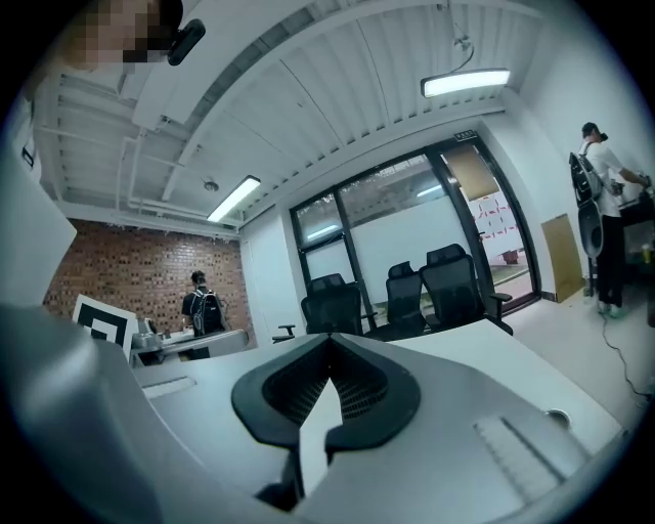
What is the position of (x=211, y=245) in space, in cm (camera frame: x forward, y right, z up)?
(243.3, -215.5, 23.5)

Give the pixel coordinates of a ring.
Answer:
[556,418]

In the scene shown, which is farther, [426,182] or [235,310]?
[235,310]

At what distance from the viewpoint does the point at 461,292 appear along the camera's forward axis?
1.012 metres

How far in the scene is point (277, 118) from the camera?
1.271 metres

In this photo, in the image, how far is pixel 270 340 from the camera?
7.989 feet

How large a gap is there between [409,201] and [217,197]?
2.983 metres

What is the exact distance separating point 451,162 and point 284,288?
3.135 meters

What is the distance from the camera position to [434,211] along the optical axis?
1.751 meters

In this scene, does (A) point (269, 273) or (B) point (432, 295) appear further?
(A) point (269, 273)

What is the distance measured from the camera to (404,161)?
1.935 m

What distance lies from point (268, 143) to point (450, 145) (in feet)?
8.314

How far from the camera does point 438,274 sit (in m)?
1.128

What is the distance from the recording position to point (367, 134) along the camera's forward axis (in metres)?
1.754

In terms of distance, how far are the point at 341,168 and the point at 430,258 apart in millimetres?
1728

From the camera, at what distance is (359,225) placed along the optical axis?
221.0 centimetres

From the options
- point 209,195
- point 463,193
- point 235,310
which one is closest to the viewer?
point 463,193

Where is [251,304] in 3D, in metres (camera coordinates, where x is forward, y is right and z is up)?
(2.702, -1.476, -0.897)
